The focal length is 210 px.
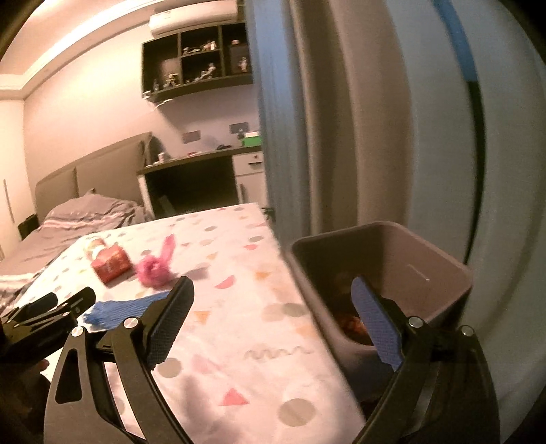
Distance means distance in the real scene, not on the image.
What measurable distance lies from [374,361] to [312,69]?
1.683 feet

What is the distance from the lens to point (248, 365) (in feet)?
0.608

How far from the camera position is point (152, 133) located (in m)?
1.628

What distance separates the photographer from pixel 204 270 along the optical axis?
36.5cm

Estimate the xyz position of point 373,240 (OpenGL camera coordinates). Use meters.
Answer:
(0.198, -0.034, -0.379)

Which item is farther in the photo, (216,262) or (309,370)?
(216,262)

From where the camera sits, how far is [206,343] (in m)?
0.216

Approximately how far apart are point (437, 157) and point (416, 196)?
88 millimetres

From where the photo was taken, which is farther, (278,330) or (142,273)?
(142,273)

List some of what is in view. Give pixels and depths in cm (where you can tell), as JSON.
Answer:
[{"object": "blue net", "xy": [115, 309]}, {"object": "bin", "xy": [385, 273], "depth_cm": 39.3}]

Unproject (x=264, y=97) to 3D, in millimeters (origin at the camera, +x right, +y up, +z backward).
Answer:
(-41, 662, -972)

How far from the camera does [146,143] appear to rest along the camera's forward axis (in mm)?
1524

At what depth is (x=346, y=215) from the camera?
489mm

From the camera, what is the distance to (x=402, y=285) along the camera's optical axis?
13.52 inches

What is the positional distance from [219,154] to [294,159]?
0.876 meters

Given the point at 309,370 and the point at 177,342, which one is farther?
the point at 177,342

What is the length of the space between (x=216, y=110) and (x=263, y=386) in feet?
6.652

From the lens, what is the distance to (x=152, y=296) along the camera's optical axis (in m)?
0.282
